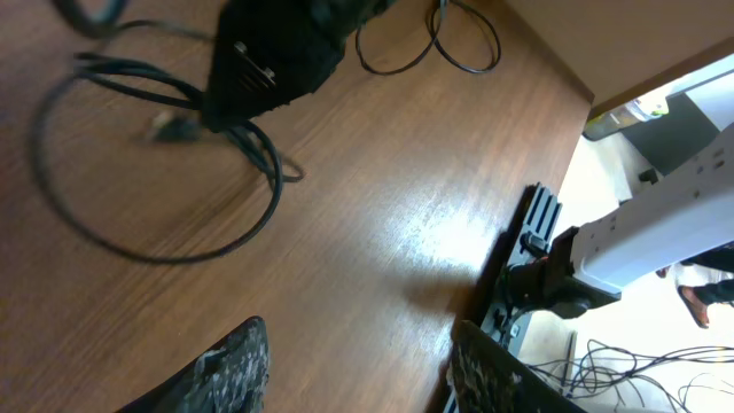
Tell me which of point (583, 164) and point (429, 349) sits nearer to the lens.
A. point (429, 349)
B. point (583, 164)
A. point (429, 349)
Is point (296, 355) more in the foreground than point (266, 48)?
A. No
B. Yes
A. No
Work out whether point (46, 392) or point (297, 347) is the more distant one.
A. point (46, 392)
B. point (297, 347)
B. point (297, 347)
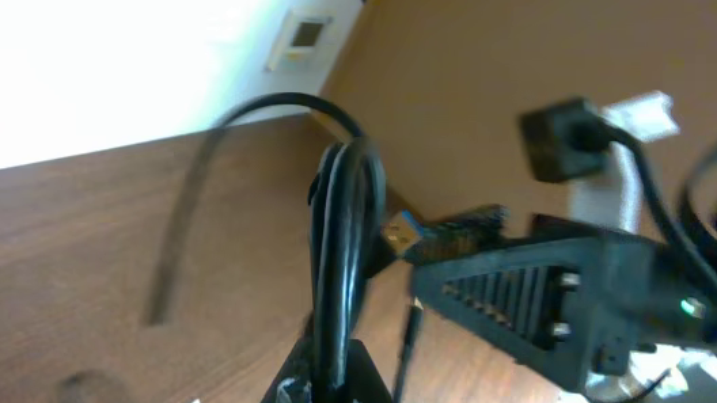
Tell me which of point (359, 219) and point (2, 144) sits nearer to the lens.
A. point (359, 219)
B. point (2, 144)
A. point (359, 219)
Is point (254, 11) more in the foreground than point (46, 396)?
A. Yes
B. No
B. No
Work out whether point (679, 171) or point (68, 12) is the more distant one.
A. point (68, 12)
B. point (679, 171)
B. point (679, 171)
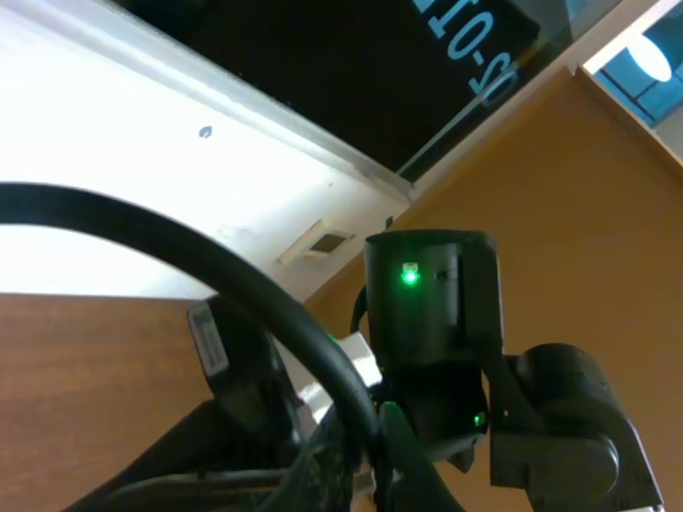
Tell me which of point (539, 372) and point (123, 420) sits nearer to the lens.
A. point (123, 420)
B. point (539, 372)
B. point (539, 372)
Is point (526, 222) more in the foreground than point (416, 312)?
A. No
B. Yes
A. No
Work out whether point (615, 377) or point (292, 136) is the more distant one.
A. point (615, 377)
B. point (292, 136)
A. point (615, 377)
